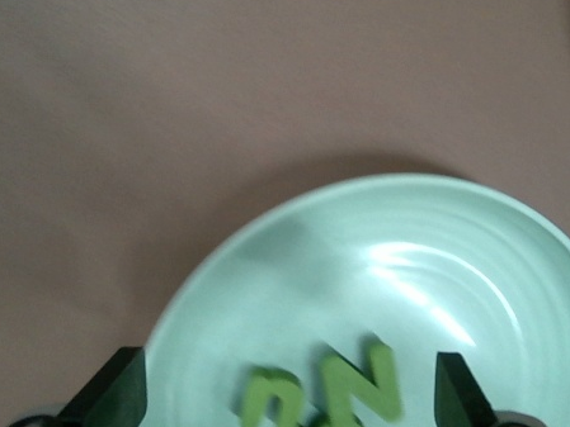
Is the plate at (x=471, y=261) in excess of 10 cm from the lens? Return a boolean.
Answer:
true
